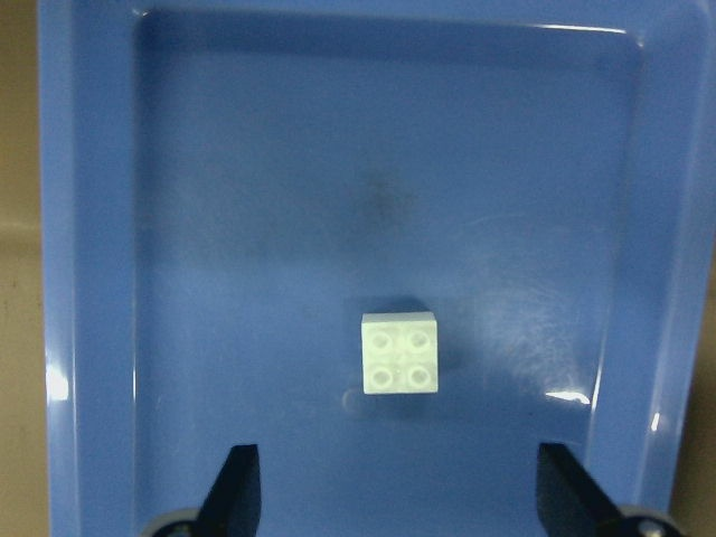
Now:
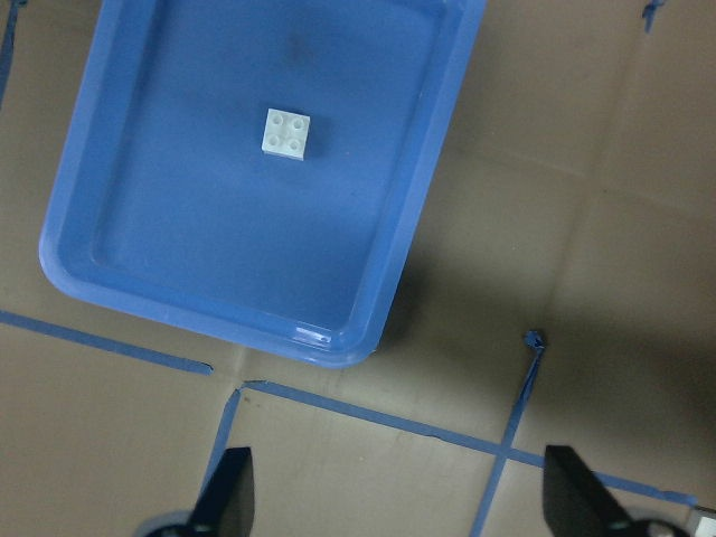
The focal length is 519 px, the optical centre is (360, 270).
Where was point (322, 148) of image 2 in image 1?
[462, 350]
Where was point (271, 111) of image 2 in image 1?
[367, 324]
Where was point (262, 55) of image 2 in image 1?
[328, 222]
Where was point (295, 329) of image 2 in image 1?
out of view
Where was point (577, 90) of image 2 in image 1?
out of view
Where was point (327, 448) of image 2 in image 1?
out of view
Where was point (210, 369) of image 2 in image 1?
out of view
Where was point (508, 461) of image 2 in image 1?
out of view
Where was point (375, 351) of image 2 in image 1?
out of view
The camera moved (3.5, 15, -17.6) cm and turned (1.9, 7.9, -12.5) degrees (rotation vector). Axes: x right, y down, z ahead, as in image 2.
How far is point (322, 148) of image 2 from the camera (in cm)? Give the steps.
In image 1: (462, 350)
Lens distortion: small
With the camera's turn undone = (462, 350) rotated by (-1.9, -7.9, 12.5) degrees = (369, 379)
Parallax in y = 379 - 148 = 231 px
Pixels from centre = 379 - 270 = 109 px
Depth = (focal length * move down - pixels from centre * move ahead) / parallax = (519 * 15 - 109 * (-17.6)) / 231 = (7785 - (-1918.4)) / 231 = 9703.4 / 231 = 42.0 cm
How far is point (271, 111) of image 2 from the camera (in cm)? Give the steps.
In image 1: (367, 324)
Lens distortion: small
With the camera's turn undone = (367, 324) rotated by (-1.9, -7.9, 12.5) degrees = (282, 334)
Parallax in y = 334 - 111 = 223 px
Pixels from centre = 334 - 270 = 64 px
Depth = (focal length * move down - pixels from centre * move ahead) / parallax = (519 * 15 - 64 * (-17.6)) / 223 = (7785 - (-1126.4)) / 223 = 8911.4 / 223 = 40.0 cm
